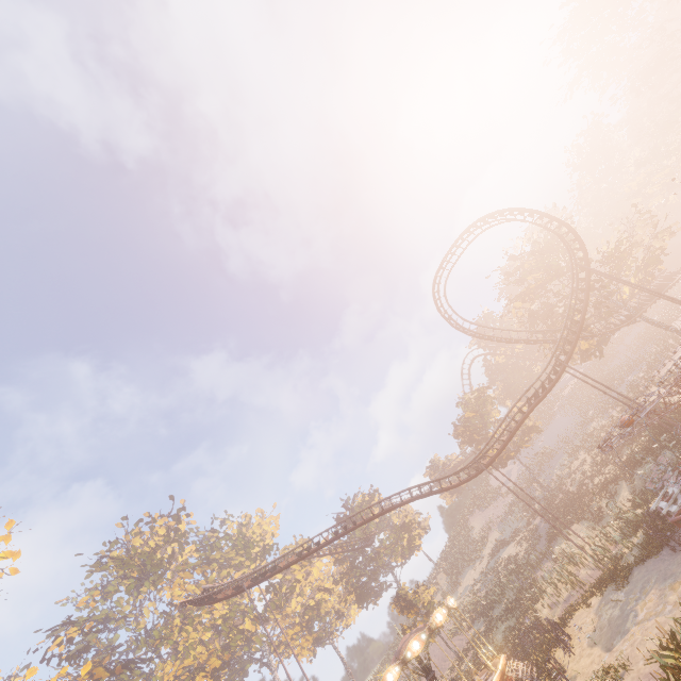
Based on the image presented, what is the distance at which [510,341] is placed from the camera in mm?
36375

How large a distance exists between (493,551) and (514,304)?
3446 centimetres

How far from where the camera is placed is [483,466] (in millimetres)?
27672

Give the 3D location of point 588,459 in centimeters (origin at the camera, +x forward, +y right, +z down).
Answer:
(4131, 3015, 1439)

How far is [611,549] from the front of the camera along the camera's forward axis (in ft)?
75.0

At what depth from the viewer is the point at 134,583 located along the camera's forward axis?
4897cm

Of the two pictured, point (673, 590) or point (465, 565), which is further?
point (465, 565)

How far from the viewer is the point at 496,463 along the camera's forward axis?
4509 centimetres

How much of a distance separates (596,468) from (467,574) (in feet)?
87.0

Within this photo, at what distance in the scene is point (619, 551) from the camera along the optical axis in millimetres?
21188

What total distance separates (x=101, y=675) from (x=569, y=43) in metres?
106

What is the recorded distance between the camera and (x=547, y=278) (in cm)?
3559

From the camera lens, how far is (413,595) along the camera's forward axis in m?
36.3

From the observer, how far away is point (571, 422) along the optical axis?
56.0 metres

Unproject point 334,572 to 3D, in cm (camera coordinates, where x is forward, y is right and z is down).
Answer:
(5794, -100, 3956)

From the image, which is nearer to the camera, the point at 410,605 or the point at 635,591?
the point at 635,591

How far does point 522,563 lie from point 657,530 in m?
23.2

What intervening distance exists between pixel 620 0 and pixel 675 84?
15735mm

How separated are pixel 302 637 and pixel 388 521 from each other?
2384 centimetres

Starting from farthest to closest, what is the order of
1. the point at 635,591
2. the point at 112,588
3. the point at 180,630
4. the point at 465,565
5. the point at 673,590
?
the point at 465,565 > the point at 112,588 > the point at 180,630 > the point at 635,591 > the point at 673,590

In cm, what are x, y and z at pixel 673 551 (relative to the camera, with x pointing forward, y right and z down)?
(1485, 1450, 921)

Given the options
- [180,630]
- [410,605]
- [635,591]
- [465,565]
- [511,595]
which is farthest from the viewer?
[465,565]

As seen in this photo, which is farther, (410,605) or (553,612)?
(410,605)
